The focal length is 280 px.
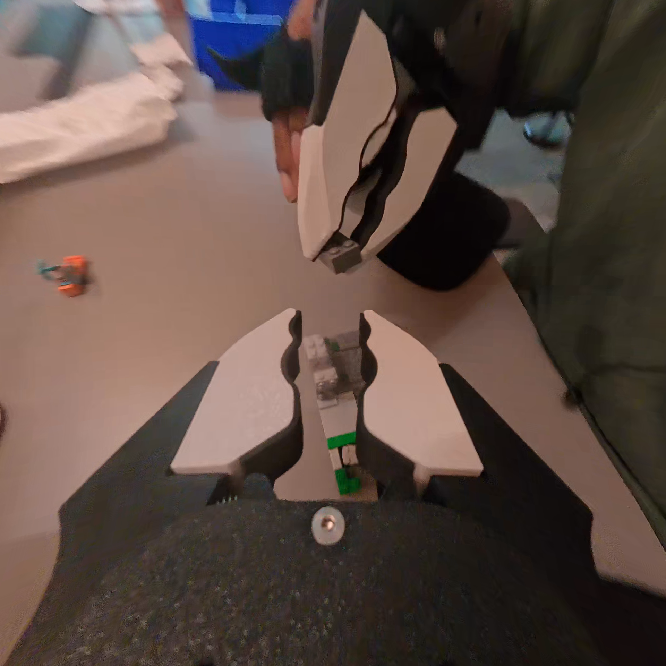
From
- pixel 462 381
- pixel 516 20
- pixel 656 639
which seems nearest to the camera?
pixel 462 381

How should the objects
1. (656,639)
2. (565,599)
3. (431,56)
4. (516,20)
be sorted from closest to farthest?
(565,599), (431,56), (656,639), (516,20)

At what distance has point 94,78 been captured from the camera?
1.699 feet

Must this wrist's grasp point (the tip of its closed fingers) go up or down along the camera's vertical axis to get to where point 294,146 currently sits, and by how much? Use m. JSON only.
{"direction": "up", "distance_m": 0.085}

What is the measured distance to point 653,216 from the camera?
0.625 ft

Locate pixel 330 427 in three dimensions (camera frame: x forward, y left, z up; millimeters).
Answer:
(233, 2, -79)

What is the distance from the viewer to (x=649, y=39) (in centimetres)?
20.0

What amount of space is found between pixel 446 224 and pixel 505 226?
75mm

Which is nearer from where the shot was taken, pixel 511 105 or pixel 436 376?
pixel 436 376

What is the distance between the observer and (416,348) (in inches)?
3.97

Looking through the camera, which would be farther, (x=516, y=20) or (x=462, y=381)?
(x=516, y=20)

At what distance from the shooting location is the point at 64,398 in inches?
9.24

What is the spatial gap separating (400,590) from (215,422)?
52 mm

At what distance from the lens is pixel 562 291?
0.256 m

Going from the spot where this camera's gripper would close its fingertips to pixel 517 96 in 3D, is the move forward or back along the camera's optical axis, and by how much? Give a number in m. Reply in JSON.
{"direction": "forward", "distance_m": 0.130}

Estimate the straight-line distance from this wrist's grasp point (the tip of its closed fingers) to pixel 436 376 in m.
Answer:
0.069

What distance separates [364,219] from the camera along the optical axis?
0.154m

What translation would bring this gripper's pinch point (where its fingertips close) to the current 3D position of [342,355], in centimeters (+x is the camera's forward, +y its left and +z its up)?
(12.1, -1.0, -3.0)

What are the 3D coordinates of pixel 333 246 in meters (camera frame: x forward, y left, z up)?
(0.143, 0.000, 0.044)

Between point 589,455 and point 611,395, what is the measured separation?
60mm

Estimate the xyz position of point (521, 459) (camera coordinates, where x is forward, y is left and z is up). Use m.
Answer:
(0.065, -0.044, -0.029)

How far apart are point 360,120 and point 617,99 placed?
0.251 m

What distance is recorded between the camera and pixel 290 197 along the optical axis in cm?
15.6

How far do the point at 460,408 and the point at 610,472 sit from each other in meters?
0.269

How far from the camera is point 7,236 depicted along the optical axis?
0.304m

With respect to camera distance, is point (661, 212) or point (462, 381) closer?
point (462, 381)

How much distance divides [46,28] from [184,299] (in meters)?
0.833
